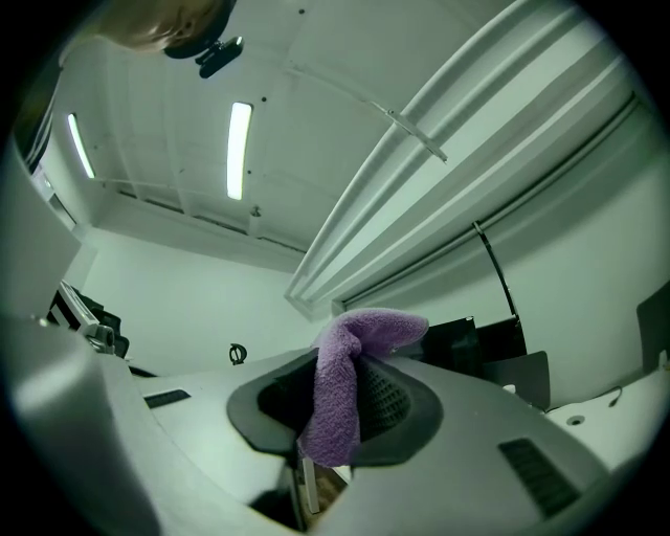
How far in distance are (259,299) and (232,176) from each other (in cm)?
190.7

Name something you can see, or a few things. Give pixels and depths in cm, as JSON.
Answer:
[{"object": "purple terry cloth", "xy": [337, 404], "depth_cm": 7.7}]

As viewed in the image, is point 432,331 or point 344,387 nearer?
point 344,387

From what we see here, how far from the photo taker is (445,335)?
0.584 metres

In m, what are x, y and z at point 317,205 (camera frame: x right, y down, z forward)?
(-0.361, -1.127, 2.594)

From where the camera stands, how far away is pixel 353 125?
1.477m

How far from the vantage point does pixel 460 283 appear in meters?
0.923

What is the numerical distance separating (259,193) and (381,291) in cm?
245.4

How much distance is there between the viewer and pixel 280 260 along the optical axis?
3114 millimetres

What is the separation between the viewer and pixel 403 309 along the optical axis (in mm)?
1321

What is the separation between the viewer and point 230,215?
280.6 centimetres

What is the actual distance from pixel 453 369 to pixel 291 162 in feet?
8.680

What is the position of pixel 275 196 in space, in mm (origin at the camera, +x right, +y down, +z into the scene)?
(-1055, -1261, 2417)

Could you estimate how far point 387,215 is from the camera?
1216mm

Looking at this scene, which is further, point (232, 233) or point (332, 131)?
point (232, 233)

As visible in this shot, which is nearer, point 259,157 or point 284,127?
point 284,127

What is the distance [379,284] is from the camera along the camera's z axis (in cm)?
162.9

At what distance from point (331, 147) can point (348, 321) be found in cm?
231.3
